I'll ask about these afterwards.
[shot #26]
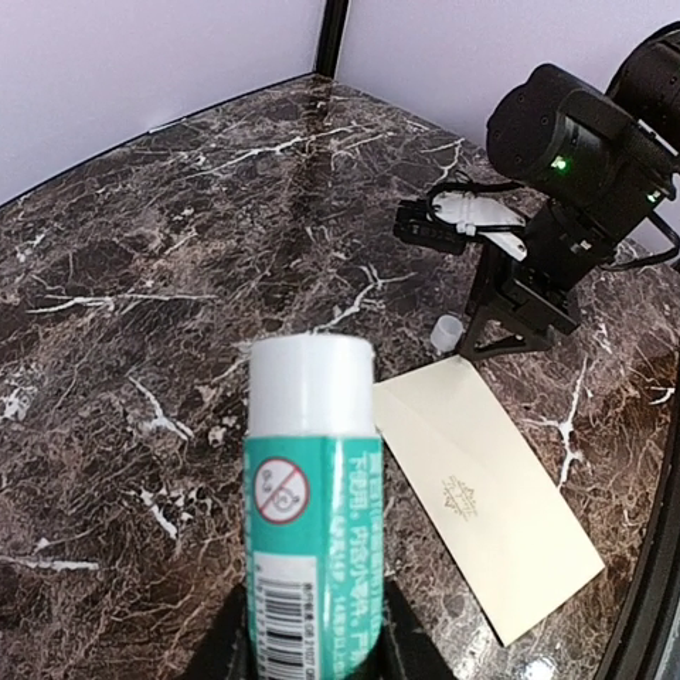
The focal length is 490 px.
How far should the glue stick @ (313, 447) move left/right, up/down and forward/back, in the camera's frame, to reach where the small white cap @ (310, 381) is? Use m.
left: 0.00 metres, up: 0.01 metres, forward: 0.00 metres
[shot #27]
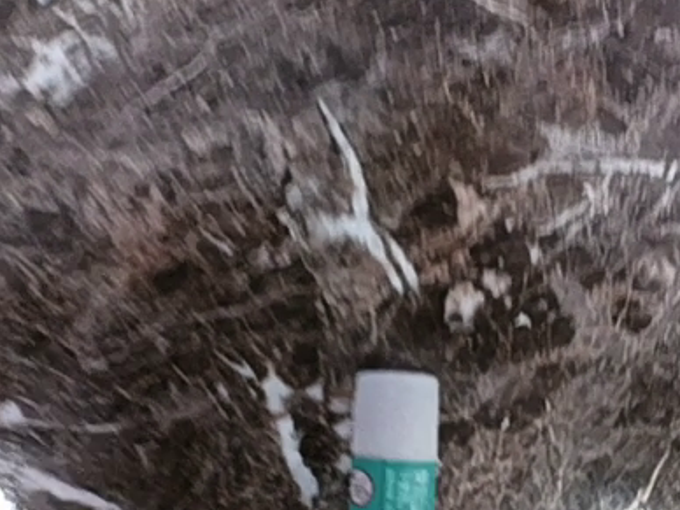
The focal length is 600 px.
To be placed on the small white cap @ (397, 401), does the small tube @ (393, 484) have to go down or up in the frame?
up
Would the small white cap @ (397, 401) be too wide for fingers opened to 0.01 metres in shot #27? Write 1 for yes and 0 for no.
1
